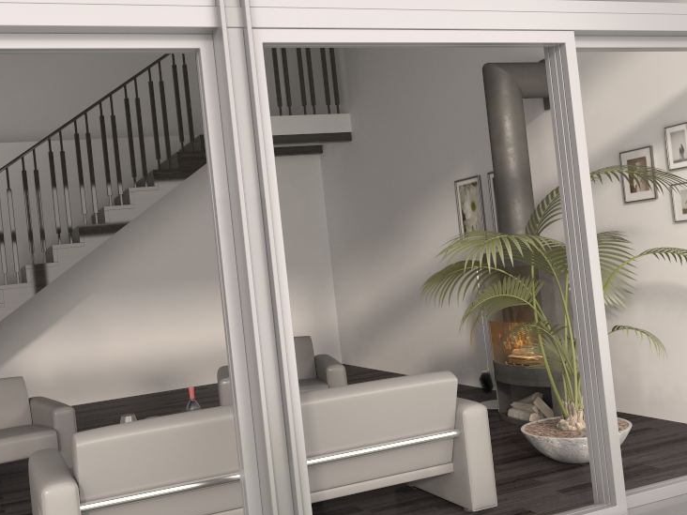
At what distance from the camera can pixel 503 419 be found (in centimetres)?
621

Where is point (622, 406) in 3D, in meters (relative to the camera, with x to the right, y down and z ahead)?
(2.00, 1.07, 6.08)

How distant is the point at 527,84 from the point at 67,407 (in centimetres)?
392

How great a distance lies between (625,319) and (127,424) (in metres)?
3.85

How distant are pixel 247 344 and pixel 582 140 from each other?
180 cm

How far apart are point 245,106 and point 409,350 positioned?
20.0 feet

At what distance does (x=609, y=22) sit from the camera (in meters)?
3.89

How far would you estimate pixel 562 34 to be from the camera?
3.78 metres

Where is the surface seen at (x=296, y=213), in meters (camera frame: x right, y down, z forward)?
(-0.60, -0.55, 10.45)

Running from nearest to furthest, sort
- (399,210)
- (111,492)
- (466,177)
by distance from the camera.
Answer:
(111,492), (466,177), (399,210)

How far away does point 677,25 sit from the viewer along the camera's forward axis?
4051 mm

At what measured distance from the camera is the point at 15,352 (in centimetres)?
901

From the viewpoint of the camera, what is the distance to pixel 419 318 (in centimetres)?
865

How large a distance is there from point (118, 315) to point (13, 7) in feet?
23.0

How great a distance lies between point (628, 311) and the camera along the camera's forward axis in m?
5.94

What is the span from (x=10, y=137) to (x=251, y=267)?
8042 millimetres

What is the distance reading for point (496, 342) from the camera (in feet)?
21.2

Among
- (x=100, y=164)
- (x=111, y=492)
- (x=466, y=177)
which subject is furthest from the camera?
(x=100, y=164)

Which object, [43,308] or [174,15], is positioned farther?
[43,308]

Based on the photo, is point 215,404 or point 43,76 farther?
point 43,76

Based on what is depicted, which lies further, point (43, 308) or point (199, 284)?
point (199, 284)

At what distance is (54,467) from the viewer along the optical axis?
3.50 metres

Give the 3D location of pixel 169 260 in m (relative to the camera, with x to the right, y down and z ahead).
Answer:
(-2.06, 0.03, 9.76)
